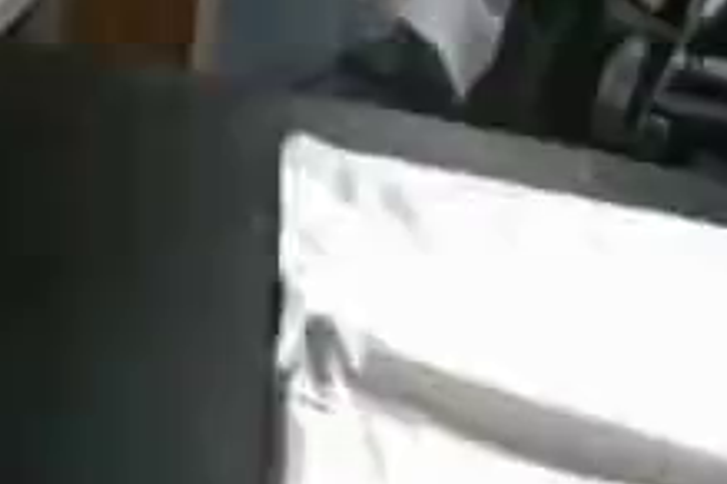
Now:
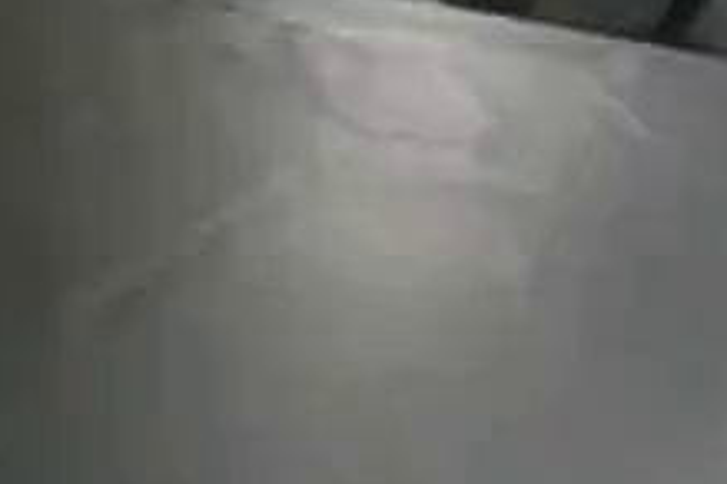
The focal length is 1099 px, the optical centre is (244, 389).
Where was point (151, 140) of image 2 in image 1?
[164, 200]
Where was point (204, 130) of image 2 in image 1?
[211, 196]
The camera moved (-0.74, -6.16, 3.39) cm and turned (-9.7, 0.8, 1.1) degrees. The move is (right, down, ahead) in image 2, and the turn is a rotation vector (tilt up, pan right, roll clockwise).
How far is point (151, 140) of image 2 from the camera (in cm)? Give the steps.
Same point in image 1: (164, 200)
Lens distortion: small
Without the rotation = (164, 200) rotated by (9.7, -0.8, -1.1) degrees = (139, 2)
Disparity in y = 2 - 140 = -138 px
Pixels from centre = 2 - 389 = -387 px
Depth = (focal length * move down - pixels from centre * move ahead) / disparity = (1099 * (-6.16) - (-387) * 3.39) / (-138) = (-6769.84 - (-1311.93)) / (-138) = -5457.91 / (-138) = 39.6 cm
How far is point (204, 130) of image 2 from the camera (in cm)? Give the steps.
Same point in image 1: (211, 196)
Lens distortion: small
Without the rotation = (211, 196) rotated by (9.7, -0.8, -1.1) degrees = (188, -3)
Disparity in y = -3 - 130 = -133 px
Pixels from centre = -3 - 389 = -392 px
Depth = (focal length * move down - pixels from centre * move ahead) / disparity = (1099 * (-6.16) - (-392) * 3.39) / (-133) = (-6769.84 - (-1328.88)) / (-133) = -5440.96 / (-133) = 40.9 cm
